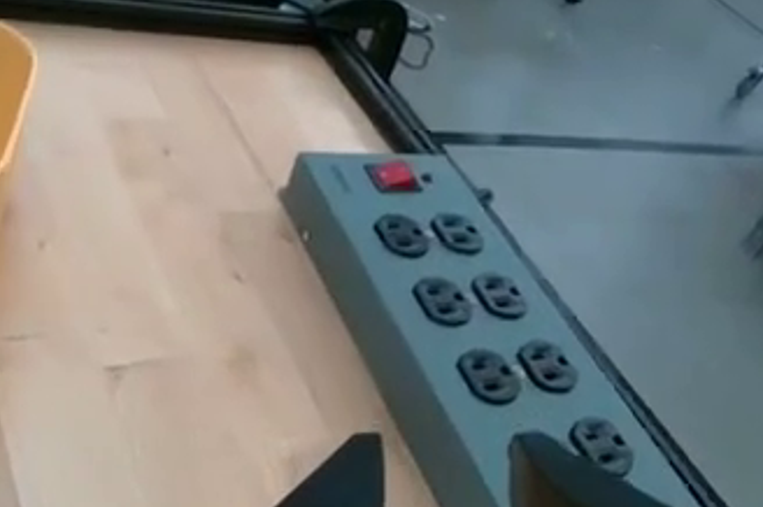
Question: What lateral offset separates the grey power strip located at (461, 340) from the gripper's fingertips?
Answer: 33 millimetres to the right

Question: Along the gripper's forward direction, how far do the fingertips have left to the grey power strip?
Answer: 260 millimetres

